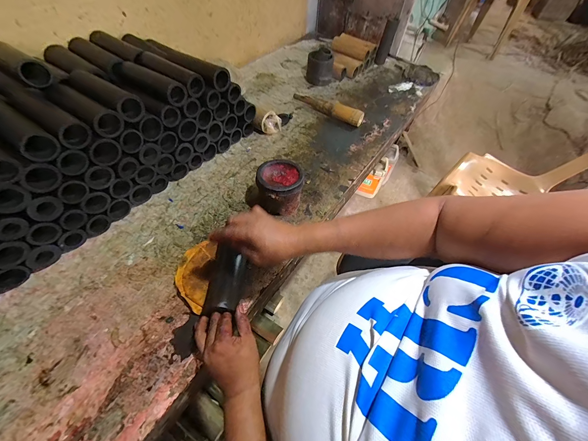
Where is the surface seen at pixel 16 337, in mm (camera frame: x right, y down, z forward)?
(-484, 204, 446)

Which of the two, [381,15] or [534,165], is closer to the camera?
[381,15]

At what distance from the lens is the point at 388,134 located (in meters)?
0.911

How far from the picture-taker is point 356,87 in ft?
3.669

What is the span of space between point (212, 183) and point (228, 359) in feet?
1.512

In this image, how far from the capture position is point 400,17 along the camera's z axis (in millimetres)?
1171

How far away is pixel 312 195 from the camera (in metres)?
0.692

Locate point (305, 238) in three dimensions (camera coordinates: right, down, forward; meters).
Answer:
(0.018, 0.028, 0.407)

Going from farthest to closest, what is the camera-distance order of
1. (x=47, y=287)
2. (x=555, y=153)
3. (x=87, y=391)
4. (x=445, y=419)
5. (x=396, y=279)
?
(x=555, y=153)
(x=47, y=287)
(x=87, y=391)
(x=396, y=279)
(x=445, y=419)

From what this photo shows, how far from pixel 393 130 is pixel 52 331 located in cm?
106.8

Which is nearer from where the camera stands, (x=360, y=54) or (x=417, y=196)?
(x=360, y=54)

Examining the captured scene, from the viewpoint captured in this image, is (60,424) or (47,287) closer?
(60,424)

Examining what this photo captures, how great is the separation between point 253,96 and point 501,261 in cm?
97.9

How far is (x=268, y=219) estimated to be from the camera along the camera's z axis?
435mm

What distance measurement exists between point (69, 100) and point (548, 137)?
2228mm

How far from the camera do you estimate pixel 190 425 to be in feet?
2.445

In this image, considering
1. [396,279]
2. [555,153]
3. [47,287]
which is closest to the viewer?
[396,279]

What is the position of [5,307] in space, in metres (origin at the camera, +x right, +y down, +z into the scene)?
(-0.540, 0.163, 0.479)

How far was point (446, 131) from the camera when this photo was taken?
1.682 metres

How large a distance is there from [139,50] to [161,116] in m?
0.203

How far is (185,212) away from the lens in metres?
0.632

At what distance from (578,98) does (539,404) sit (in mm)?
2430

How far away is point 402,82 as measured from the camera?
45.49 inches
